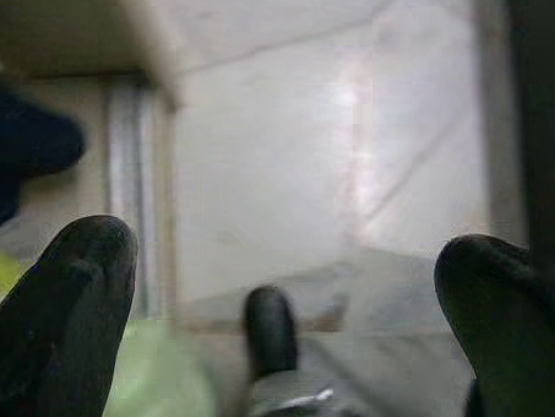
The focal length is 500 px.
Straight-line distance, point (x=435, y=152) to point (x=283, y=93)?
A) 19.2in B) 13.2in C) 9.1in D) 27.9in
C)
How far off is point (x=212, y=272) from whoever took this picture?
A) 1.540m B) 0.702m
B)
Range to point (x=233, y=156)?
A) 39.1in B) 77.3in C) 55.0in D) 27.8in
D)
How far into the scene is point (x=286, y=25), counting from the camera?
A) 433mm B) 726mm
B)
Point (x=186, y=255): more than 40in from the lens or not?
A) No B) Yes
A)
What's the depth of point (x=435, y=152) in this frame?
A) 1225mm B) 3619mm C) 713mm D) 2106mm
C)
